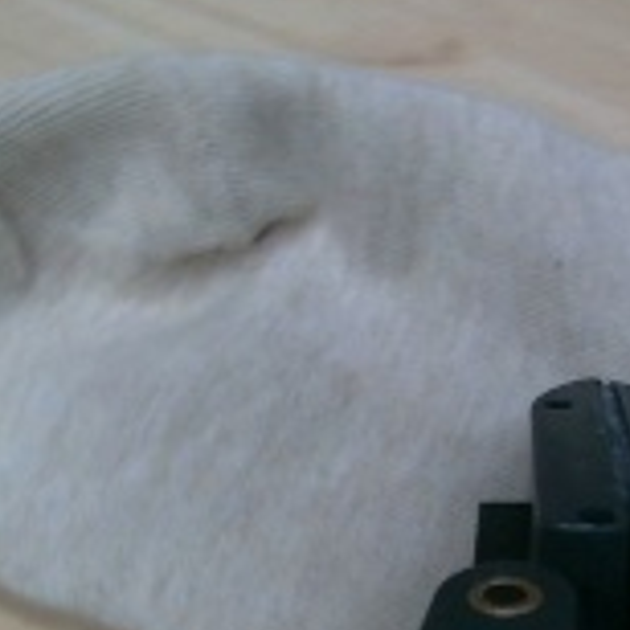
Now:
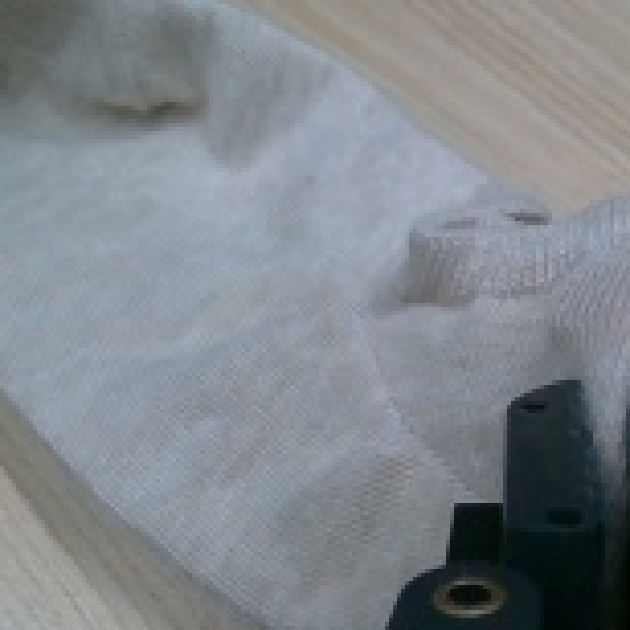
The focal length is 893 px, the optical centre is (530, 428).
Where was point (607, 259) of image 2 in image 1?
moved
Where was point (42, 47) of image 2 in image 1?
moved
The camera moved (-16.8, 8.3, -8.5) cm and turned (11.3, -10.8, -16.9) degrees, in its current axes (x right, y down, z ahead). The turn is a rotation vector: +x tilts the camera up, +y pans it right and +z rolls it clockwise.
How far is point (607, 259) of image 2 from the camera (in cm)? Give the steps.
In image 1: it moved, so can't triangulate
Depth by eye ≈ 11.0 cm
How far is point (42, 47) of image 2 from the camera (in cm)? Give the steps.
In image 1: it moved, so can't triangulate
Depth by eye ≈ 15.9 cm
